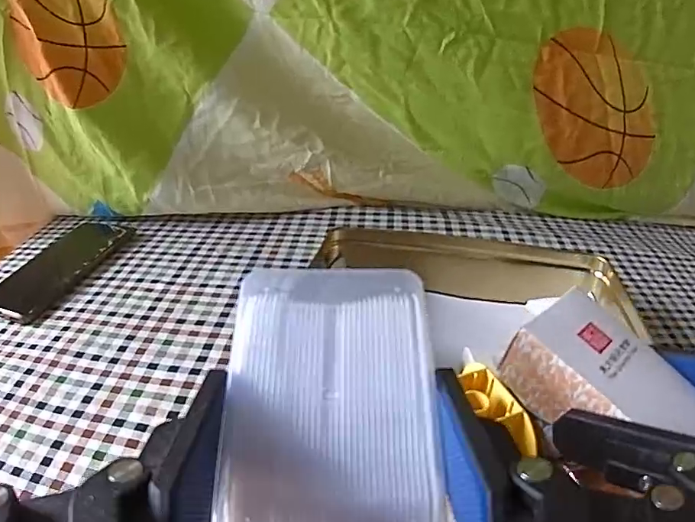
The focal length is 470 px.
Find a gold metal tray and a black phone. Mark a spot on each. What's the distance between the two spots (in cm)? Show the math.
Gold metal tray: pixel (450, 265), depth ≈ 30.3 cm
Black phone: pixel (43, 279), depth ≈ 33.4 cm
Offset across the image ≈ 31.6 cm
Depth offset = 33.4 - 30.3 = 3.1 cm
Straight-line distance = √(offset across the image² + depth offset²) = √(31.6² + 3.1²) = 31.8 cm
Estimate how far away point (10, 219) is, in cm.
46.0
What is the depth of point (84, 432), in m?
0.209
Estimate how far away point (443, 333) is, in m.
0.278
